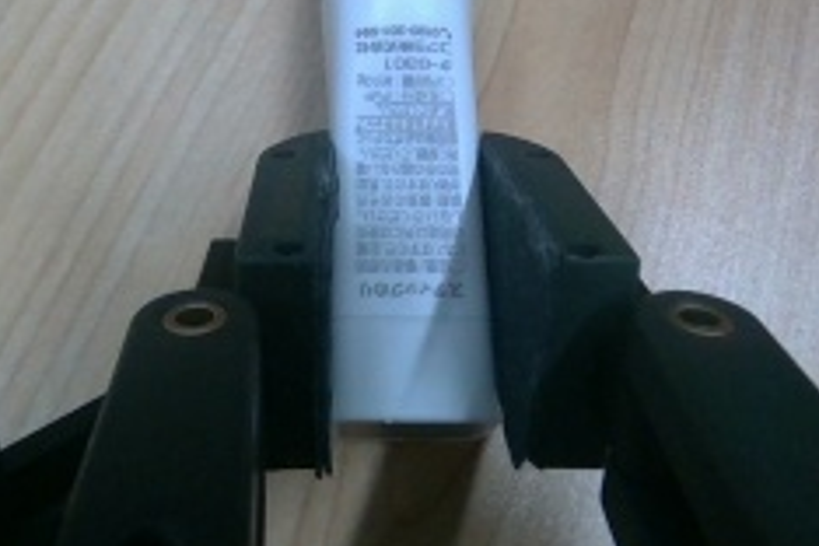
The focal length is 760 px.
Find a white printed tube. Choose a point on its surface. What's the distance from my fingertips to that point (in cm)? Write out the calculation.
Where the fingertips would meet: pixel (397, 226), depth ≈ 11.4 cm
White printed tube: pixel (411, 344), depth ≈ 8.9 cm
Forward = object depth - fingertip depth = 8.9 - 11.4 = -2.5 cm
Right of the fingertips ≈ 0.0 cm
Down from the fingertips ≈ 1.2 cm
Distance = √(forward² + right² + down²) = √((-2.5)² + 0.0² + 1.2²) = 2.8 cm
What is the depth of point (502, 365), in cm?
8.9
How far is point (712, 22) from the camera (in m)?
0.13
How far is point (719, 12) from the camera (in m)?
0.13
